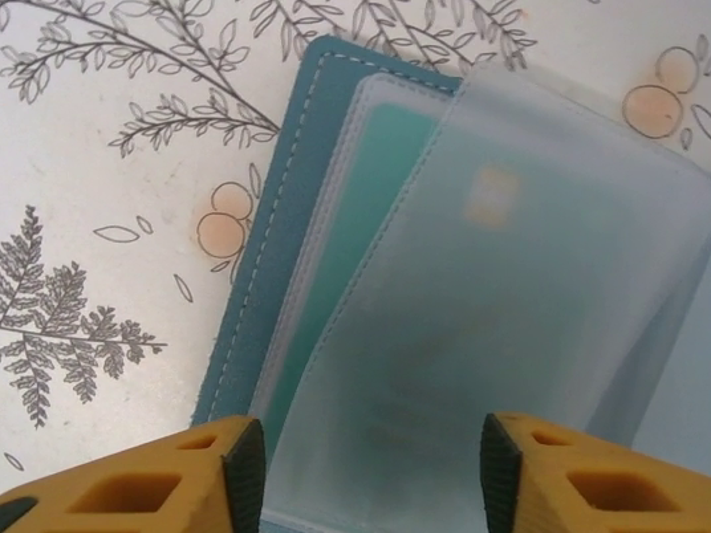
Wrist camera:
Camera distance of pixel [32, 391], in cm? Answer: roughly 11.7 centimeters
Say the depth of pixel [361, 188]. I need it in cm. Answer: roughly 10.4 centimeters
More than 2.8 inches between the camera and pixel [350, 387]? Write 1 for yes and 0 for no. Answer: 1
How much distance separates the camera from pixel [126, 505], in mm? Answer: roughly 74 millimeters
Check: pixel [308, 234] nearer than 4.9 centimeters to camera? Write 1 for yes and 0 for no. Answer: 0
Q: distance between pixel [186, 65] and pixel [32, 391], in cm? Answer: roughly 7.8 centimeters
